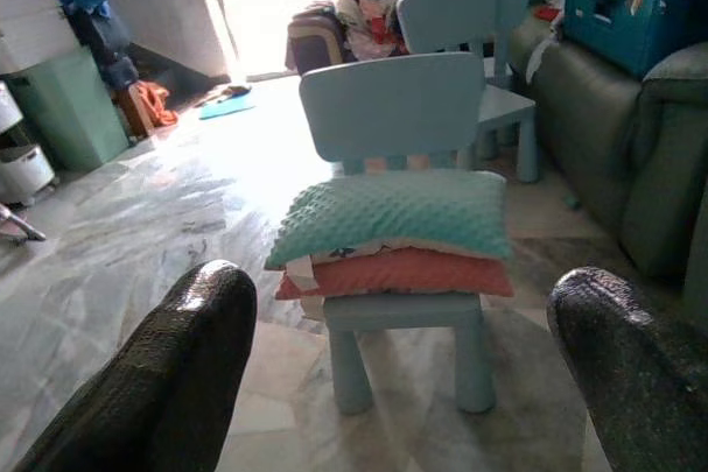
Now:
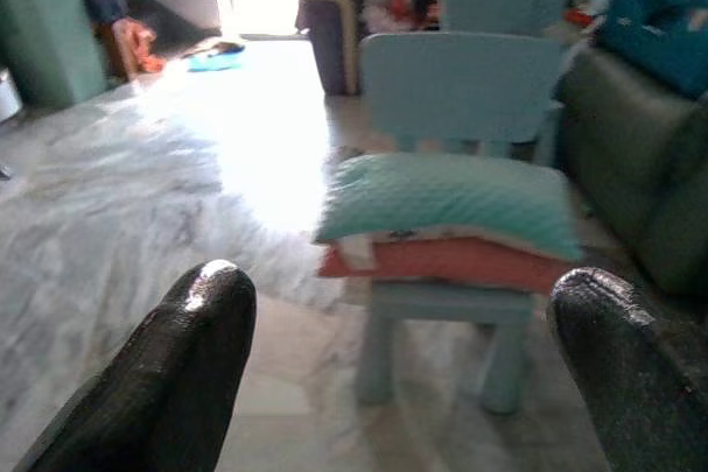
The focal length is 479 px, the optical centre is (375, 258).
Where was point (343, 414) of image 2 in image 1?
[326, 426]
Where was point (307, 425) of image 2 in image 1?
[292, 439]
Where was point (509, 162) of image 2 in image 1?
[440, 172]
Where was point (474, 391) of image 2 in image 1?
[449, 393]
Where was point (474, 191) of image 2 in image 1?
[402, 204]
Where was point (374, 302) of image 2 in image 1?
[330, 318]
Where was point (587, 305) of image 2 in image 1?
on the gripper
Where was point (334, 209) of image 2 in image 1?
[280, 236]
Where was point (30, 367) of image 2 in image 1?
[56, 407]
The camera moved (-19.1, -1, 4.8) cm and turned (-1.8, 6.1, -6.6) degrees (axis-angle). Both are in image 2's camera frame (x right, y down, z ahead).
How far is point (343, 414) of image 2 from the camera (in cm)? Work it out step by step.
Match in image 1: (326, 426)
Lens distortion: small
Corrected for the turn = (326, 426) rotated by (1.8, -6.1, 6.6) degrees = (256, 403)
Parallax in x = 256 - 343 = -87 px
Pixels from centre = 256 - 375 = -119 px
Depth = (focal length × move right - pixels from centre × move ahead) / parallax = (479 × (-19.1) - (-119) × 4.8) / (-87) = (-9148.9 - (-571.2)) / (-87) = -8577.7 / (-87) = 98.6 cm
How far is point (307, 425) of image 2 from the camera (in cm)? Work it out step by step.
Match in image 1: (292, 439)
Lens distortion: small
Corrected for the turn = (292, 439) rotated by (1.8, -6.1, 6.6) degrees = (220, 413)
Parallax in x = 220 - 307 = -87 px
Pixels from centre = 220 - 375 = -155 px
Depth = (focal length × move right - pixels from centre × move ahead) / parallax = (479 × (-19.1) - (-155) × 4.8) / (-87) = (-9148.9 - (-744)) / (-87) = -8404.9 / (-87) = 96.6 cm
